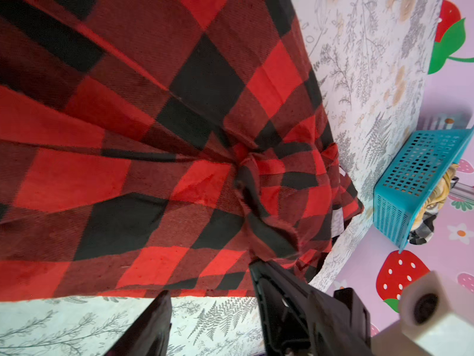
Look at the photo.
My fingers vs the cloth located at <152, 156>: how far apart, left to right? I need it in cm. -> Left: 5.4cm
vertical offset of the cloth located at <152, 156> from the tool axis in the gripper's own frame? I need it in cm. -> Up: 4.7cm
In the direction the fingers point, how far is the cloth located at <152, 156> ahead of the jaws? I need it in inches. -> 2.3in
